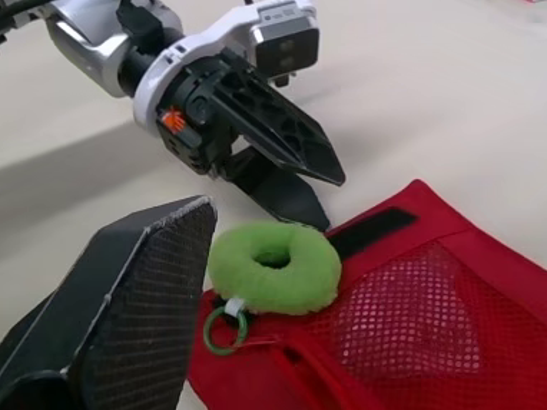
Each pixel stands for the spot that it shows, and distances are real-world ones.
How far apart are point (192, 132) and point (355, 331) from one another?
0.433 ft

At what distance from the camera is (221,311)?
0.275 metres

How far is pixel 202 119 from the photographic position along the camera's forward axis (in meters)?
0.290

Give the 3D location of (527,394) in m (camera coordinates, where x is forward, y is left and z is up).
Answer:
(0.234, -0.111, -0.083)

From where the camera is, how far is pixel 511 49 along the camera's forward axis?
0.501 meters

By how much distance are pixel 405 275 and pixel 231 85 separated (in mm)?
134

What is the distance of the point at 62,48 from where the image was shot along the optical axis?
34.0 centimetres

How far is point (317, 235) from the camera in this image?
11.49 inches

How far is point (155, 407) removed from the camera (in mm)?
77

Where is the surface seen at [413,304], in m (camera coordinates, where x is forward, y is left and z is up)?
(0.272, -0.069, -0.049)

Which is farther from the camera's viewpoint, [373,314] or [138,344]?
[373,314]

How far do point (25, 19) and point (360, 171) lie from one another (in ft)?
0.698

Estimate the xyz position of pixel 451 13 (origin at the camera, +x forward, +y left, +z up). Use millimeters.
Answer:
(563, -187, 202)

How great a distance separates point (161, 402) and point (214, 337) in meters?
0.196

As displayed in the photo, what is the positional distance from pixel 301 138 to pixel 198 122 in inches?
2.11

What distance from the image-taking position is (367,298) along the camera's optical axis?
0.276 m

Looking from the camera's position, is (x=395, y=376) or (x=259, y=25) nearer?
(x=395, y=376)

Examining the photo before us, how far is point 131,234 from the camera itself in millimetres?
79

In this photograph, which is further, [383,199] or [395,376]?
[383,199]

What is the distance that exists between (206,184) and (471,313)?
182 millimetres

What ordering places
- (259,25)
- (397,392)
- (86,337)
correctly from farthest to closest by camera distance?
(259,25) > (397,392) > (86,337)

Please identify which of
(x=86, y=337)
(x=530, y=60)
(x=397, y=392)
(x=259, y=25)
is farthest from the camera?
(x=530, y=60)

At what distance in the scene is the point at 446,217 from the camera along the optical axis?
320 millimetres
